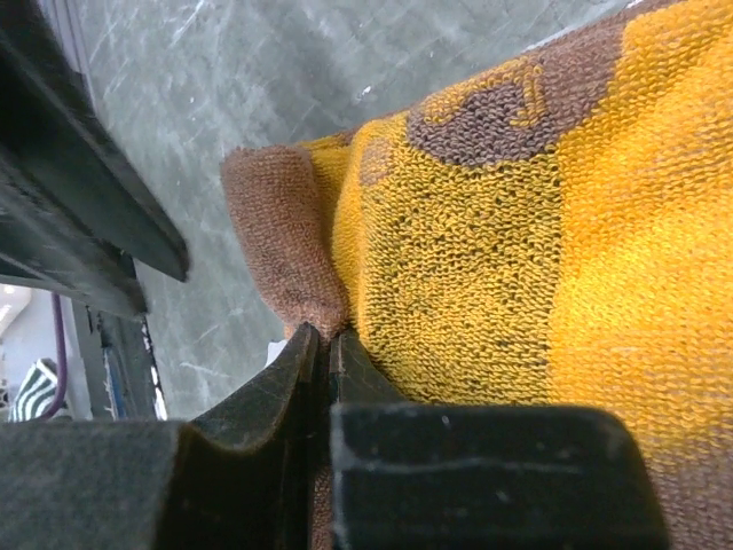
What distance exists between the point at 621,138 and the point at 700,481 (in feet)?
0.20

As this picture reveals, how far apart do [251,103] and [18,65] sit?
10.8 cm

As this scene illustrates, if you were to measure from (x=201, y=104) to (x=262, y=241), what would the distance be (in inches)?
5.63

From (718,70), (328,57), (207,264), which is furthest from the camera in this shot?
(207,264)

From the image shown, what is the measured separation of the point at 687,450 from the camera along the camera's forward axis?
0.283 ft

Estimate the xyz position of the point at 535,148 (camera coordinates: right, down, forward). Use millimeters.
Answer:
(32, -24, 94)

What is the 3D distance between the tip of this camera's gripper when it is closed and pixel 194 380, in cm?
13.3

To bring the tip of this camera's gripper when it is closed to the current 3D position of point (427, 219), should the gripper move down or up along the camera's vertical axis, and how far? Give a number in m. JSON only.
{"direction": "up", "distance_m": 0.030}

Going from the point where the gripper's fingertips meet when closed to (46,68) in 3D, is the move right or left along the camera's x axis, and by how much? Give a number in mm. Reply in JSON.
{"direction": "left", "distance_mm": 68}

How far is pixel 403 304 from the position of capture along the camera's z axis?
0.12 meters

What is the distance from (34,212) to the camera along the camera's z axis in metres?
0.11

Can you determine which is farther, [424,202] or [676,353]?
[424,202]

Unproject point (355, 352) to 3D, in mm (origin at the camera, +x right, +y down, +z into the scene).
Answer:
(-3, 18, 114)

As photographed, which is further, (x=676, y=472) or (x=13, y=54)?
(x=13, y=54)

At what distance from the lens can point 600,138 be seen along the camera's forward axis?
0.292 feet

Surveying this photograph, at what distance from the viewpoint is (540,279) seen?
9.9 cm

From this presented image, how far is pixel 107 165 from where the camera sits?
0.12 m

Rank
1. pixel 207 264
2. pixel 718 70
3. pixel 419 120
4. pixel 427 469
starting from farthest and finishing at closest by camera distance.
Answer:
pixel 207 264
pixel 419 120
pixel 718 70
pixel 427 469

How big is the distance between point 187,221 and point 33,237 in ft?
0.47

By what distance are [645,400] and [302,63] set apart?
15.9 cm

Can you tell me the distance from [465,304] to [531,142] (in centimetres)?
3.5

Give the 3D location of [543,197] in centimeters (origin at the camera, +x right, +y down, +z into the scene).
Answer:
(3.4, -1.5, 9.6)

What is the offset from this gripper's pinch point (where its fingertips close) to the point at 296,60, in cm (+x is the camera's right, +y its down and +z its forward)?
(-1.7, -10.1, 4.1)

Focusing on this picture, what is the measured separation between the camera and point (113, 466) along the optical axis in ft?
0.10

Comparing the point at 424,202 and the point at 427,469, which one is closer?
the point at 427,469

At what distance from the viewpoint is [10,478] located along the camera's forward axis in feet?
0.10

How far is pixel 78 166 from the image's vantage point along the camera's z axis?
12.5 cm
